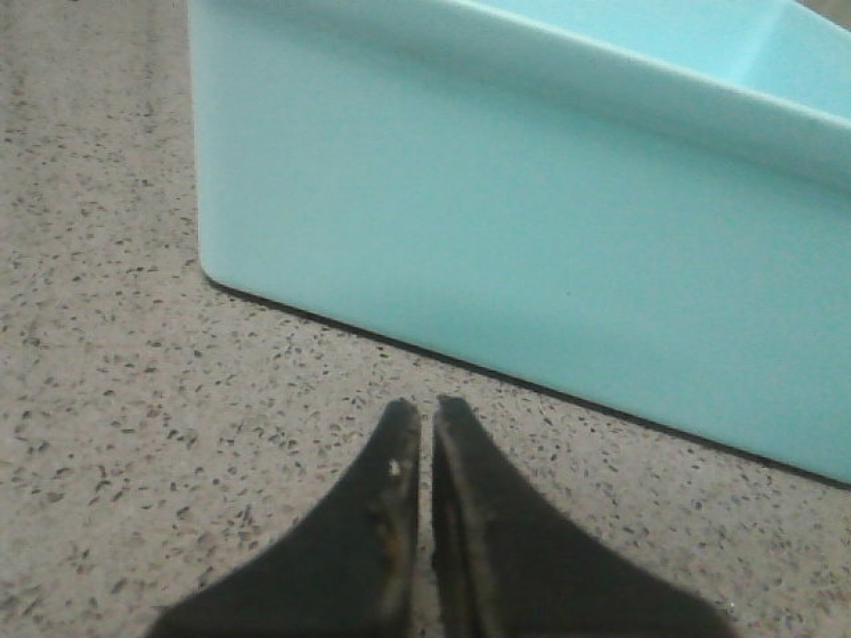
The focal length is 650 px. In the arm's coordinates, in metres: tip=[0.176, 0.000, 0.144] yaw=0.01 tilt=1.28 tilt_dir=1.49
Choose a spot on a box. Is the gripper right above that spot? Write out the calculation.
Box: pixel (531, 239)
Spot straight below the gripper: (359, 598)
Gap right in the image ≈ 0.025 m
Gap up in the image ≈ 0.070 m
Image right, in the arm's axes = (cos(yaw), sin(yaw)) = (cos(0.01), sin(0.01)) = (1.000, 0.010)
Image up, in the arm's axes = (-sin(yaw), cos(yaw)) = (-0.010, 1.000)
Move = gap right × image right + gap up × image up = 0.025 × (1.000, 0.010) + 0.070 × (-0.010, 1.000) = (0.024, 0.070) m
Goal = tip + move = (0.176, 0.000) + (0.024, 0.070) = (0.200, 0.070) m
Length of the move = √(0.024² + 0.070²) = 0.074 m
Lined up (within 0.02 m)? 0.074 ≥ 0.02, so no
